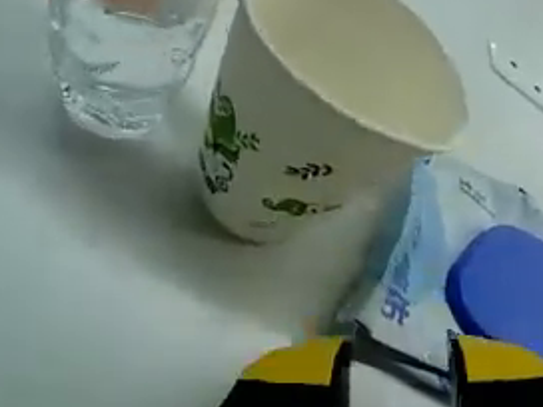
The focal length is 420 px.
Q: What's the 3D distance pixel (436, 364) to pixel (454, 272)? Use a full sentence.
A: The Euclidean distance from pixel (436, 364) to pixel (454, 272) measures 0.046 m.
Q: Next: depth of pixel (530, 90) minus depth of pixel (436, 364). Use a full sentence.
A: The extra depth of pixel (530, 90) over pixel (436, 364) is 0.182 m.
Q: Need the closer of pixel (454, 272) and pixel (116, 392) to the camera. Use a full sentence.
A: Between pixel (454, 272) and pixel (116, 392), the lens is nearest to pixel (116, 392).
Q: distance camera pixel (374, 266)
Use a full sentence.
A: The z-distance from the camera to pixel (374, 266) is 0.156 m.
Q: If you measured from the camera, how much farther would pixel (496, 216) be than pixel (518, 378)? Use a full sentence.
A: Pixel (496, 216) sits deeper in the scene than pixel (518, 378), by 0.119 m.
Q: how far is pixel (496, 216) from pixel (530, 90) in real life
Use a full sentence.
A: From pixel (530, 90) to pixel (496, 216) it is 0.207 m.
